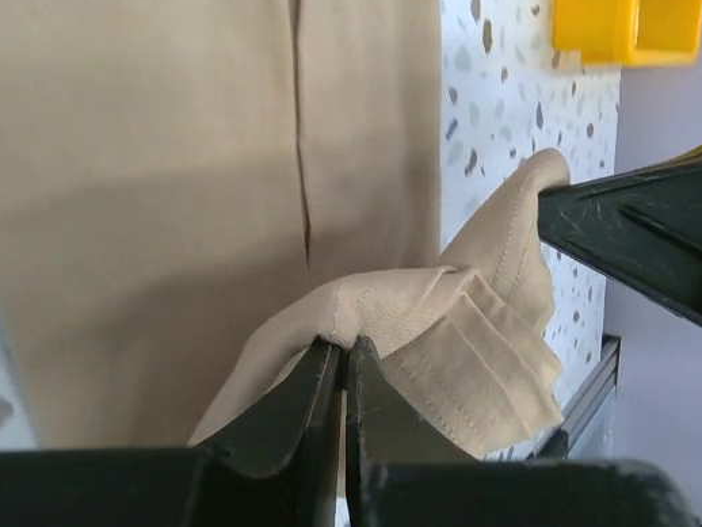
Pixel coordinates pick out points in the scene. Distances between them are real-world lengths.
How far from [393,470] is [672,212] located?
0.635 ft

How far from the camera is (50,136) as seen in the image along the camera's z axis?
0.525ft

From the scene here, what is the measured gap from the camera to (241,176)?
0.212 meters

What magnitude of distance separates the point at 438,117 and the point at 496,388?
0.638ft

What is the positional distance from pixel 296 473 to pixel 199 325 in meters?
0.161

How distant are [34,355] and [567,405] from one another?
564mm

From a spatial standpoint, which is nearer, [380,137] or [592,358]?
[380,137]

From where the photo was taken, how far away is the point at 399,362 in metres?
0.157

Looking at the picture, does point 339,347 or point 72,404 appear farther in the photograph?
point 72,404

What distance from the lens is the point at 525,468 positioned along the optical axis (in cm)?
3.3

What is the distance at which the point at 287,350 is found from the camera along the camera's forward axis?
14.6cm

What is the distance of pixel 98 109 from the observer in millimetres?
168

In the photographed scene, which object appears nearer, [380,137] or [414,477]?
[414,477]

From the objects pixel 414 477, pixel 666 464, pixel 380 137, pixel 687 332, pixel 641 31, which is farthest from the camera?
pixel 666 464

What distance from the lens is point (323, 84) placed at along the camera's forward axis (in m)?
0.236

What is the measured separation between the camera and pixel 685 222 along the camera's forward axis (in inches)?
7.29

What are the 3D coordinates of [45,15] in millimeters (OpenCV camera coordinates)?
(-88, -71, 153)

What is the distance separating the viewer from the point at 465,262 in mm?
171

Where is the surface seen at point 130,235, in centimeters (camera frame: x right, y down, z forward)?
(-7.5, -1.0, 18.3)

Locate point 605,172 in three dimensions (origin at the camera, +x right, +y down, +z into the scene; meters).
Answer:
(0.274, -0.098, 0.554)

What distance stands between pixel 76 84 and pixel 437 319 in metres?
0.131

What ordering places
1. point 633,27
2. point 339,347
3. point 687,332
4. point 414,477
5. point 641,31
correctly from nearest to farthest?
1. point 414,477
2. point 339,347
3. point 633,27
4. point 641,31
5. point 687,332

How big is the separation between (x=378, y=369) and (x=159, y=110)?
4.93 inches
